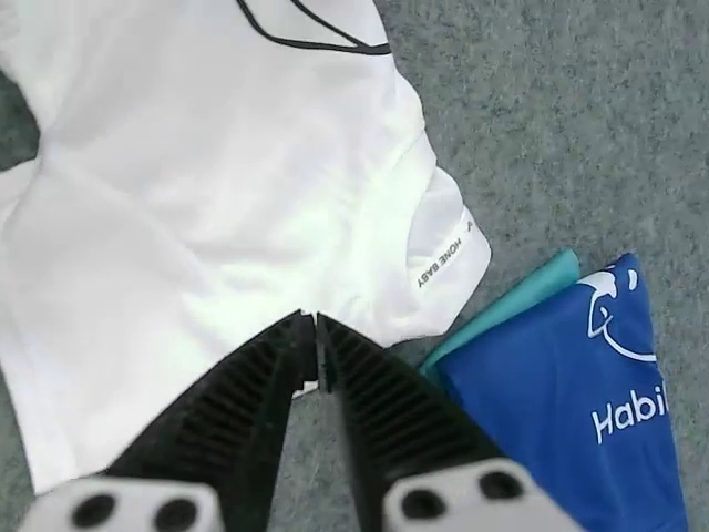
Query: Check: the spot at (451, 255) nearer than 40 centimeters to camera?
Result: yes
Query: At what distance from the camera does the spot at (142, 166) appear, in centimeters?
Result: 21.0 centimeters
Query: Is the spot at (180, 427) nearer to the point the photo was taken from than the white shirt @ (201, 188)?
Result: yes
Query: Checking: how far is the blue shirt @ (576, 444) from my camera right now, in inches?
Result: 10.8 inches
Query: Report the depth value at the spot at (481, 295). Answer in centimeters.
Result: 27.7 centimeters
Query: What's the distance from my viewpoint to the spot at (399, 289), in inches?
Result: 10.1 inches
